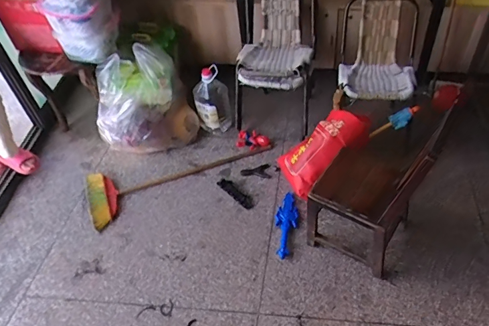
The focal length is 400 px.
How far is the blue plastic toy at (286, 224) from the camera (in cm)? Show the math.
Edge pixels: (285, 194), (289, 254)
Actual size ~ 25.2 cm
Apparent size = sqrt((289 - 285)**2 + (254 - 194)**2) = 60 px
Distance from the camera = focal length * actual size / apparent size = 400 * 25.2 / 60 = 168.0 cm
